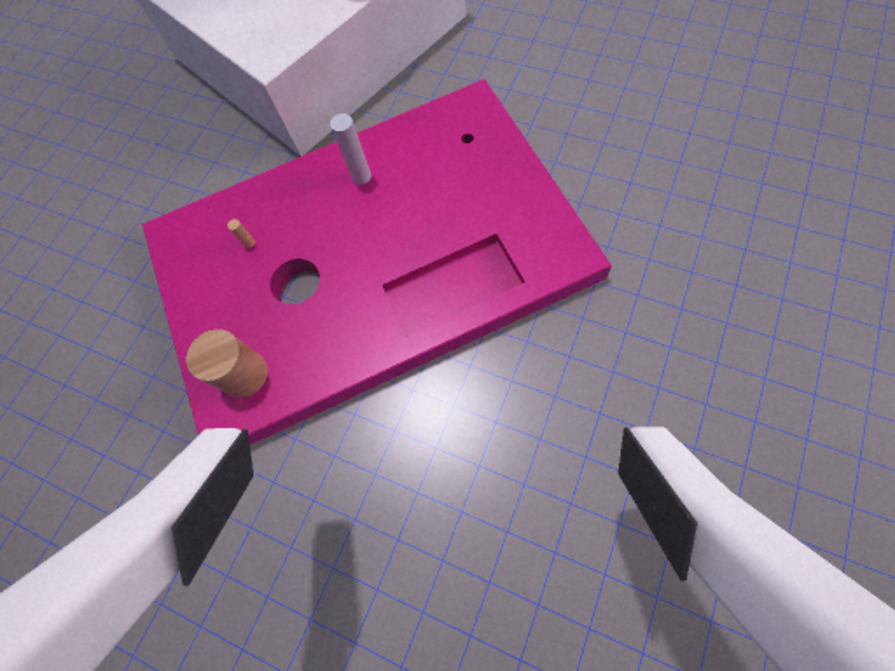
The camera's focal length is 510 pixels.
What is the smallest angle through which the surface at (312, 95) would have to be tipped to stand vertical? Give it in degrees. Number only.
0
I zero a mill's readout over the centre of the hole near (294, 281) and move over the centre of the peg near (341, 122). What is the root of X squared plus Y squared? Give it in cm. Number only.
5.2
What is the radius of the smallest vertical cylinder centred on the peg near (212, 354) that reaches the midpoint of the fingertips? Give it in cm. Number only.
8.3
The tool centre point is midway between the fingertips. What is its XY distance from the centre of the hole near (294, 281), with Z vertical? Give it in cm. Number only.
9.4
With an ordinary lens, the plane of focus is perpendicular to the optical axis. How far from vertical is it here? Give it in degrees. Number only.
68
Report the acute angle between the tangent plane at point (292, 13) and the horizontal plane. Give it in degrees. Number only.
0
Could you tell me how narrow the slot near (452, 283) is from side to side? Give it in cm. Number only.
2.3
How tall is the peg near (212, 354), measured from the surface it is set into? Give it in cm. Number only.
2.2
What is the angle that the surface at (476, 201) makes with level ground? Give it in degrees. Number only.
0
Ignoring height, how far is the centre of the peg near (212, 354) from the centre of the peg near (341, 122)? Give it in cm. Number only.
9.1
